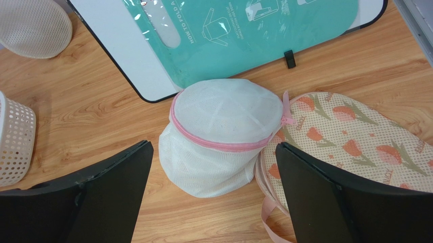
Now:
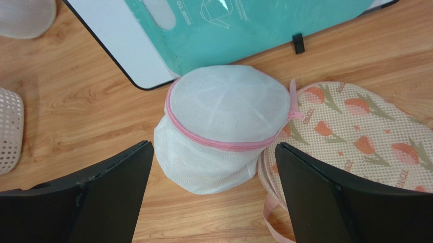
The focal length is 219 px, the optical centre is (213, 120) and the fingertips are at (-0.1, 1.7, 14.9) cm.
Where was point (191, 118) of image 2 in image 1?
[193, 123]
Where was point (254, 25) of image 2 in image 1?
[249, 43]
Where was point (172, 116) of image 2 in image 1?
[176, 122]
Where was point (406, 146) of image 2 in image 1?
[389, 148]
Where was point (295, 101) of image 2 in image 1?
[287, 109]
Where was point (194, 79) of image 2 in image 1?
[196, 90]
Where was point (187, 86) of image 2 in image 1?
[190, 96]
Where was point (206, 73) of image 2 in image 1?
[207, 85]
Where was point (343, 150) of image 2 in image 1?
[333, 153]
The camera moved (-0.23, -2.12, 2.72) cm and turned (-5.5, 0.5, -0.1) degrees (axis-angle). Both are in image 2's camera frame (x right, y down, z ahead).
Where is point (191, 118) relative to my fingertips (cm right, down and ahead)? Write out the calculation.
In image 1: (193, 123)
Lens distortion: small
Without the rotation = (193, 123) rotated by (5.5, -0.5, 0.1) degrees = (191, 102)
Shift in y = 102 - 118 = -16 px
Pixels from centre = 102 - 120 = -18 px
Depth = (focal length · move down - pixels from centre · move ahead) / shift = (219 · (-2.12) - (-18) · 2.72) / (-16) = (-464.28 - (-48.96)) / (-16) = -415.32 / (-16) = 26.0 cm
Right of the camera = (x - centre x) · depth / focal length = (191 - 213) · 26.0 / 219 = -2.6 cm
Down from the camera = (y - centre y) · depth / focal length = (118 - 120) · 26.0 / 219 = -0.2 cm
From the fingertips = (right, down, depth) - fingertips = (-2.6, -0.2, 26.0) - (-0.1, 1.7, 14.9) = (-2.5, -1.9, 11.1) cm
Between the fingers? no
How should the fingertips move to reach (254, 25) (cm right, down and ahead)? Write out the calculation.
In image 1: (249, 43)
Lens distortion: small
Without the rotation = (249, 43) rotated by (5.5, -0.5, 0.1) degrees = (249, 19)
Shift in y = 19 - 25 = -6 px, too small to triangulate
Estimated depth ≈ 30.0 cm
Right of the camera ≈ 5.6 cm
Down from the camera ≈ -13.2 cm
From the fingertips = (right, down, depth) - fingertips = (5.6, -13.2, 30.0) - (-0.1, 1.7, 14.9) = (5.7, -14.9, 15.1) cm
Between the fingers? no
